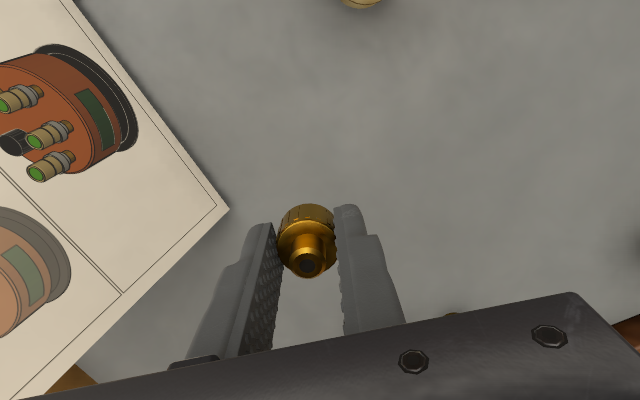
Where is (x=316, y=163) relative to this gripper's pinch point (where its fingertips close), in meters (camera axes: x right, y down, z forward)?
(0.002, -0.042, 0.116)

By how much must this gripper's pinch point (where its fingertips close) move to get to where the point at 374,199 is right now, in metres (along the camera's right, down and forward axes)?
(0.047, -0.015, 0.128)

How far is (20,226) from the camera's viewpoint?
0.182 m

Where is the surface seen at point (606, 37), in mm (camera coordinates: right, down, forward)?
(187, -106, 238)

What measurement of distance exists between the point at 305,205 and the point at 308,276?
32 millimetres

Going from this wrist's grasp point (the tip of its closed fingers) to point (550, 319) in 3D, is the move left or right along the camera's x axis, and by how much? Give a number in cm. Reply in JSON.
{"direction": "right", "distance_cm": 4.2}

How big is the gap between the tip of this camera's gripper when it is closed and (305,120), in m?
0.125

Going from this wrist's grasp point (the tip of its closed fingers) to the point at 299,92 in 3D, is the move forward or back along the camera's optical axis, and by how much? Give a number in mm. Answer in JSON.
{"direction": "forward", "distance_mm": 96}

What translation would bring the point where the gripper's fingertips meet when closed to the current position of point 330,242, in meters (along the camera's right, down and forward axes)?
(0.009, 0.002, -0.010)

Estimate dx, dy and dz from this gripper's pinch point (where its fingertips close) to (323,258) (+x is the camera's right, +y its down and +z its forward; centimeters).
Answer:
(0.6, 0.7, -2.0)

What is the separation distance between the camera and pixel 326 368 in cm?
6.0

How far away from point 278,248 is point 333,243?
22 mm

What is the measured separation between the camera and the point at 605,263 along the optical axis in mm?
307

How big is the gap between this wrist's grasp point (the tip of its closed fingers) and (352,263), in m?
0.049

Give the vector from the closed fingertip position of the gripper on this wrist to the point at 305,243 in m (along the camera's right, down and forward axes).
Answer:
(0.000, 0.002, -0.018)

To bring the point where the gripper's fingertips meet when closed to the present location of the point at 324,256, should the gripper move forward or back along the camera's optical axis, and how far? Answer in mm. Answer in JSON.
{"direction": "back", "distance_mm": 19}

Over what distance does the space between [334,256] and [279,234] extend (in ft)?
0.079

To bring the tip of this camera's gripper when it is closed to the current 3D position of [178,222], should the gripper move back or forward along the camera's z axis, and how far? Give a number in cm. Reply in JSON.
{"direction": "forward", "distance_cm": 9.1}

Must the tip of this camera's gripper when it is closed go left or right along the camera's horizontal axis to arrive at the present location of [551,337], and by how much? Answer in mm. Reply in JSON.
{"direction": "right", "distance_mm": 40}

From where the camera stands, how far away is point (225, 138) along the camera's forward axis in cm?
26.3
